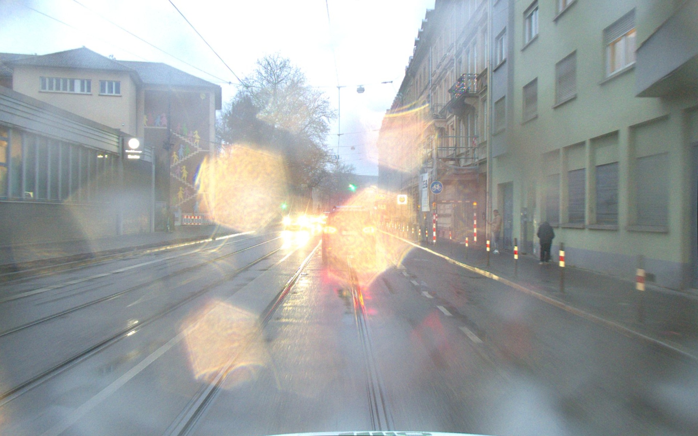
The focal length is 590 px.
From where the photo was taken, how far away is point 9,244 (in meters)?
22.9

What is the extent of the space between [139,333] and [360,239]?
1193 cm

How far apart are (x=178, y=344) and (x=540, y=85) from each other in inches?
690

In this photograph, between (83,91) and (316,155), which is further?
(83,91)

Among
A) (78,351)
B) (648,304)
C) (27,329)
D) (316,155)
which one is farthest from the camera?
(316,155)

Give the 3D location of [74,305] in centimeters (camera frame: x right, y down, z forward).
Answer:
(-456, 142, 956)

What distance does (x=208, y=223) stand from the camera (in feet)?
198

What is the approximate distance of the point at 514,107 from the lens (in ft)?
78.8

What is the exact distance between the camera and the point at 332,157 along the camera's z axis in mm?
44787

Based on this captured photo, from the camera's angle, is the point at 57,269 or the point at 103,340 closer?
the point at 103,340

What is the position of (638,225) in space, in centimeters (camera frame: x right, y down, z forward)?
(668, 24, 1380)

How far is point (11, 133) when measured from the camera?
2315cm

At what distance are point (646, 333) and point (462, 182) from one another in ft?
82.7

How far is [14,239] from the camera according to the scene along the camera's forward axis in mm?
23295

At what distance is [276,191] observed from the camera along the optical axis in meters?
74.1

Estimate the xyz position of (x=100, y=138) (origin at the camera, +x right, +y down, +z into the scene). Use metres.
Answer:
(-13.72, -3.91, 31.73)

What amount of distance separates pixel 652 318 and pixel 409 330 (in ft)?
11.7

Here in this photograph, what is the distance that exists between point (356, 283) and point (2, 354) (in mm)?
13138

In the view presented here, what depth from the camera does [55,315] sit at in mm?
8745

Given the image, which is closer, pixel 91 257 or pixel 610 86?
pixel 610 86

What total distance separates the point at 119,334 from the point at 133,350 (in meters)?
0.73

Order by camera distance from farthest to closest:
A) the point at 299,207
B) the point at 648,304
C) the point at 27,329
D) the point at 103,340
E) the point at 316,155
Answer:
the point at 316,155
the point at 299,207
the point at 648,304
the point at 27,329
the point at 103,340

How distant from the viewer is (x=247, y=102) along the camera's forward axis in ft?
180
